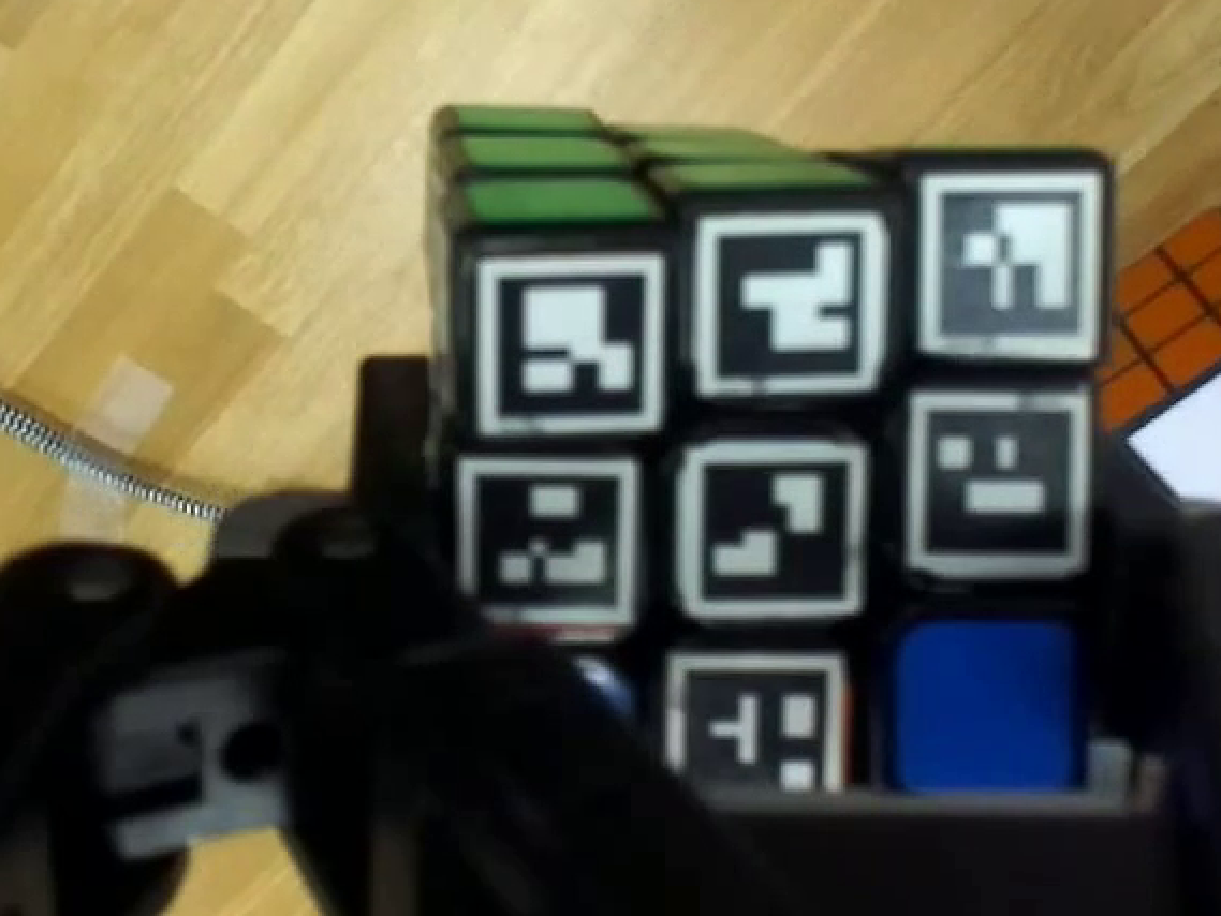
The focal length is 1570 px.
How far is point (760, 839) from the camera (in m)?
0.09
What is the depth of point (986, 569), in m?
0.13
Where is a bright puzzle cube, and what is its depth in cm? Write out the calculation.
Location: (762, 329)
Endpoints: (433, 444), (1094, 460)
Size in the image = sqrt((1094 - 433)^2 + (460 - 444)^2) = 661 px
Physical size ≈ 5.6 cm
Distance from the camera = focal length * physical size / size in the image = 1570 * 5.6 / 661 = 13.3 cm
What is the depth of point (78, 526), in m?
0.48
